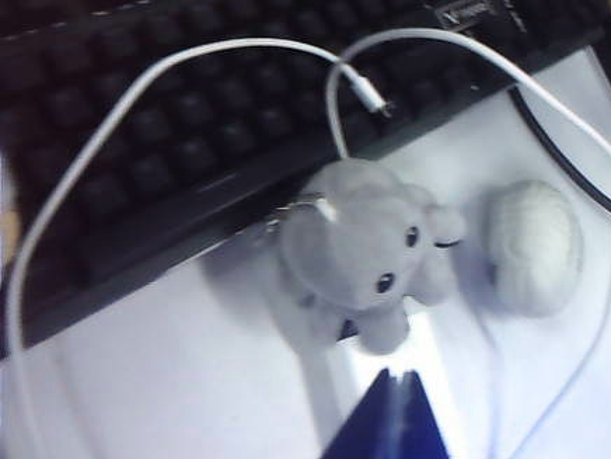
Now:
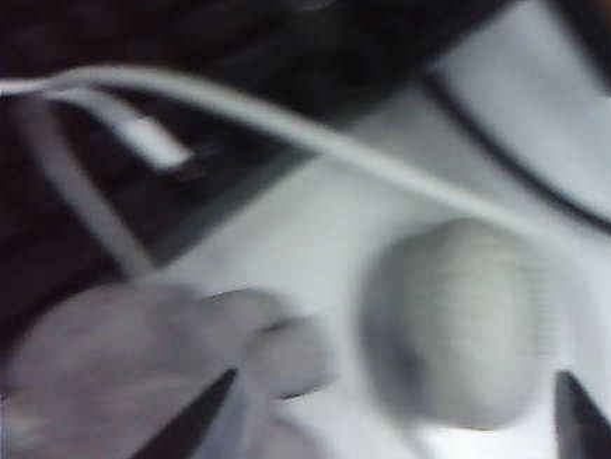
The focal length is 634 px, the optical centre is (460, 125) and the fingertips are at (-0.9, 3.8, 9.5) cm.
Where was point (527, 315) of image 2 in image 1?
[572, 241]
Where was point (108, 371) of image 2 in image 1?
[373, 190]
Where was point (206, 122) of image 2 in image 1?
[393, 89]
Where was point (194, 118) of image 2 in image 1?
[388, 84]
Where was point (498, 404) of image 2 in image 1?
[552, 293]
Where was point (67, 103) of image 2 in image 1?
[327, 60]
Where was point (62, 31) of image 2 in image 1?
[326, 18]
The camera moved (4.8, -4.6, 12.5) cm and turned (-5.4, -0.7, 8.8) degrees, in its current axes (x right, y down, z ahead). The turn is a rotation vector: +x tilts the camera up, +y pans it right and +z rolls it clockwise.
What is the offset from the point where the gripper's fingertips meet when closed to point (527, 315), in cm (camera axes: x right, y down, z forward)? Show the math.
In image 1: (572, 241)
Lens distortion: small
Without the rotation = (572, 241) rotated by (5.4, 0.7, -8.8) degrees = (590, 162)
Disparity in y = 162 - 315 = -153 px
Pixels from centre = 162 - 125 = 37 px
Depth = (focal length * move down - pixels from centre * move ahead) / disparity = (634 * (-4.6) - 37 * 12.5) / (-153) = (-2916.4 - 462.5) / (-153) = -3378.9 / (-153) = 22.1 cm
Right of the camera = (x - centre x) * depth / focal length = (527 - 460) * 22.1 / 634 = 2.3 cm
Down from the camera = (y - centre y) * depth / focal length = (315 - 125) * 22.1 / 634 = 6.6 cm
From the fingertips = (right, down, depth) - fingertips = (2.3, 6.6, 22.1) - (-0.9, 3.8, 9.5) = (3.2, 2.8, 12.6) cm
Between the fingers? no
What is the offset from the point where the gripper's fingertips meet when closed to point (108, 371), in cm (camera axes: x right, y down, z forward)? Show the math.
In image 1: (373, 190)
Lens distortion: small
Without the rotation = (373, 190) rotated by (5.4, 0.7, -8.8) degrees = (388, 142)
Disparity in x = 388 - 108 = 280 px
Pixels from centre = 388 - 460 = -72 px
Depth = (focal length * move right - pixels from centre * move ahead) / disparity = (634 * 4.8 - (-72) * 12.5) / 280 = (3043.2 - (-900)) / 280 = 3943.2 / 280 = 14.1 cm
Right of the camera = (x - centre x) * depth / focal length = (108 - 460) * 14.1 / 634 = -7.8 cm
Down from the camera = (y - centre y) * depth / focal length = (371 - 125) * 14.1 / 634 = 5.5 cm
From the fingertips = (right, down, depth) - fingertips = (-7.8, 5.5, 14.1) - (-0.9, 3.8, 9.5) = (-6.9, 1.7, 4.6) cm
Between the fingers? no
